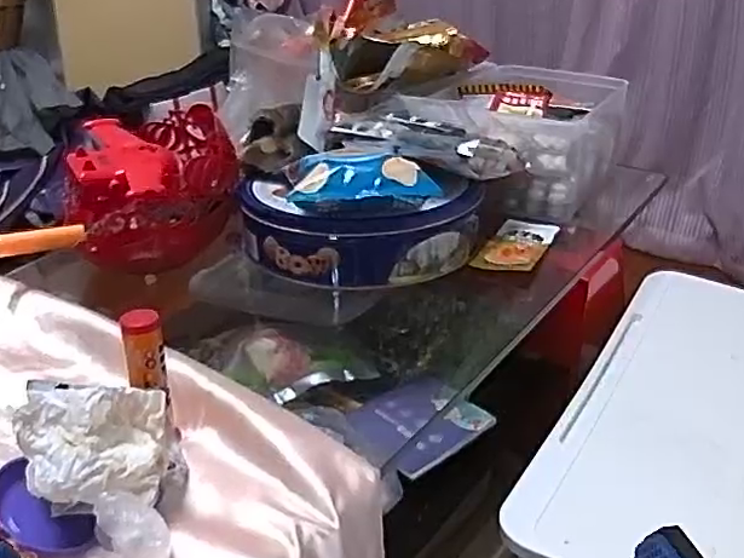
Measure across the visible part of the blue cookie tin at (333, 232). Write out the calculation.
Physical size ≈ 23.8 cm
Endpoints: (243, 234), (477, 230)
Size in the image = sqrt((477 - 243)^2 + (234 - 230)^2) = 234 px
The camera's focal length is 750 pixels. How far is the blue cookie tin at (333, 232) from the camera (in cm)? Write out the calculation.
Depth = focal length * physical size / size in the image = 750 * 23.8 / 234 = 76.3 cm
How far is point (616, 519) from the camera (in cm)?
58.9
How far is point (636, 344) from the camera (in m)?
0.819
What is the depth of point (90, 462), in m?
0.400
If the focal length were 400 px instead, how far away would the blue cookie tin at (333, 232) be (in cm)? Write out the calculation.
Depth = focal length * physical size / size in the image = 400 * 23.8 / 234 = 40.7 cm
